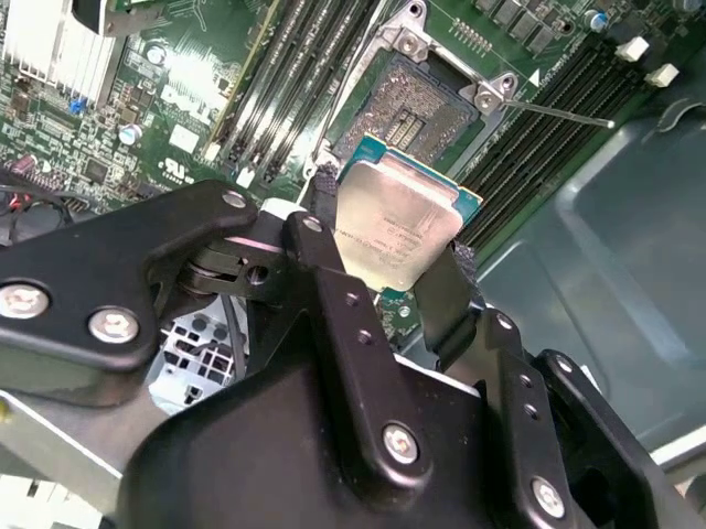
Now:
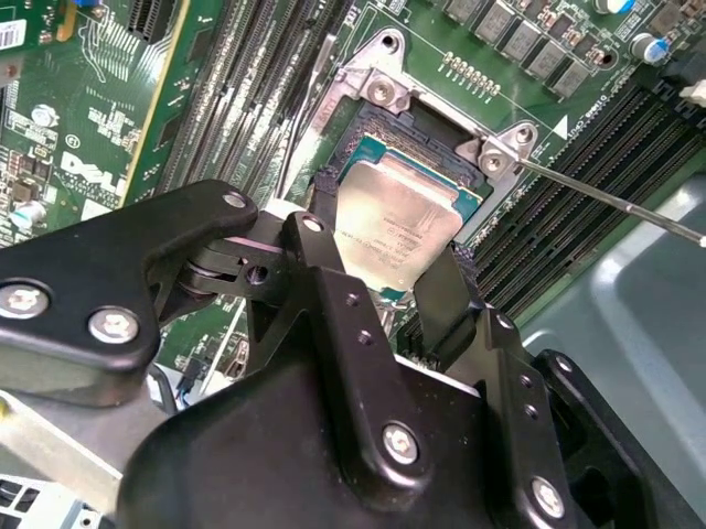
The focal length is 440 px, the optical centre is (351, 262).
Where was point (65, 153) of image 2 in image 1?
[166, 86]
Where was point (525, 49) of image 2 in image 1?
[510, 16]
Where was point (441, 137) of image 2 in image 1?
[449, 82]
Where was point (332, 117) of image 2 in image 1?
[370, 64]
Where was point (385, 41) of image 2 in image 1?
[412, 9]
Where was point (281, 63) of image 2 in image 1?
[338, 21]
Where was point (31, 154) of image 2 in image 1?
[140, 86]
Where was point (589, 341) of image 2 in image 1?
[553, 240]
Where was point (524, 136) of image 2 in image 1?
[508, 83]
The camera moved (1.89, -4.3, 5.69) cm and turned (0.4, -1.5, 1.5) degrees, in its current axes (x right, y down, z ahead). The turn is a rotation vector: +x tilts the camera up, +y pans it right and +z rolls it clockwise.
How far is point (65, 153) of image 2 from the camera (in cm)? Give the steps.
Match in image 1: (166, 86)
Lens distortion: small
Without the rotation = (166, 86) rotated by (-0.4, 1.5, -1.5) degrees = (175, 96)
Disparity in x = 175 - 65 = 110 px
Pixels from centre = 175 - 351 = -176 px
Depth = (focal length · move right - pixels from centre · move ahead) / disparity = (440 · 1.89 - (-176) · 5.69) / 110 = (831.6 - (-1001.44)) / 110 = 1833.04 / 110 = 16.7 cm
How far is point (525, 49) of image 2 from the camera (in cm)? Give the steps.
Match in image 1: (510, 16)
Lens distortion: small
Without the rotation = (510, 16) rotated by (-0.4, 1.5, -1.5) degrees = (516, 13)
Disparity in y = 13 - 49 = -36 px
Pixels from centre = 13 - 262 = -249 px
Depth = (focal length · move down - pixels from centre · move ahead) / disparity = (440 · (-4.3) - (-249) · 5.69) / (-36) = (-1892 - (-1416.81)) / (-36) = -475.19 / (-36) = 13.2 cm
